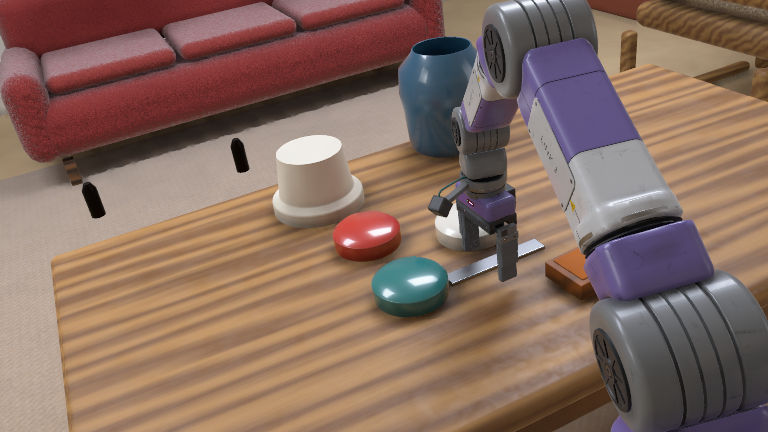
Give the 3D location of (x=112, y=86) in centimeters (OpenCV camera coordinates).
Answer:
(-130.1, -62.1, 335.5)

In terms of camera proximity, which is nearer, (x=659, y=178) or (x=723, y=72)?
(x=659, y=178)

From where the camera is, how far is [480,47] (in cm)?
78.3

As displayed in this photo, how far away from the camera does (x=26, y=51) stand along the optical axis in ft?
11.640

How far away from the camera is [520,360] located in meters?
0.946

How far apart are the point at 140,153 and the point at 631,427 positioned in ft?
11.466

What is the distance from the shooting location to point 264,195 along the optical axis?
57.10 inches

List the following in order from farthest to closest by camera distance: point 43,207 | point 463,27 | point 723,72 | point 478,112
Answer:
point 463,27
point 723,72
point 43,207
point 478,112

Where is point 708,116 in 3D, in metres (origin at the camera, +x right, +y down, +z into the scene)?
(0.698, -0.214, 1.505)

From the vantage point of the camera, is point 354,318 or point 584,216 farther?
point 354,318

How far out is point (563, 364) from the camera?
0.929m

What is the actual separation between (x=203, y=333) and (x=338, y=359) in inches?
9.19

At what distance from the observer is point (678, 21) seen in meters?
2.852

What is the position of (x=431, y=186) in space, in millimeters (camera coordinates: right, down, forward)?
(95, -59, 1393)

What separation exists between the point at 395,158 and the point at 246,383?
0.689 metres

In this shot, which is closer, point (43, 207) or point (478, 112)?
point (478, 112)

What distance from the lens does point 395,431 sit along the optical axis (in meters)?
0.867

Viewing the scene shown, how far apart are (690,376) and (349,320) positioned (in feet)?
2.046

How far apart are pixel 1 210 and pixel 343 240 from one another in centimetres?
273.1

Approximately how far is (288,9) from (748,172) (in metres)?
3.009

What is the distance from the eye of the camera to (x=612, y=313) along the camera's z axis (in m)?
0.538

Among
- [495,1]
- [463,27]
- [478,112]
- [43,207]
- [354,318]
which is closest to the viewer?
[478,112]

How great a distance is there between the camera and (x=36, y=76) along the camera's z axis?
126.98 inches
